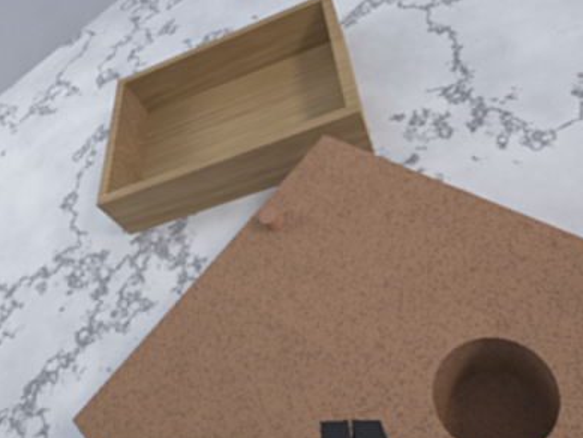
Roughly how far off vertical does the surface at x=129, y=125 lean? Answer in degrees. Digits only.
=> 0
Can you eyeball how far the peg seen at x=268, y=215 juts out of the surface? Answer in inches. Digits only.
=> 0.3
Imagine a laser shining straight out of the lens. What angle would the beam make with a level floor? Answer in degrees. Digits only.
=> 48
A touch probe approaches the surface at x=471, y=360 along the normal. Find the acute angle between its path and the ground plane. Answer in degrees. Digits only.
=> 0
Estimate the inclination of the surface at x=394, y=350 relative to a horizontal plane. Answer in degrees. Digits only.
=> 0
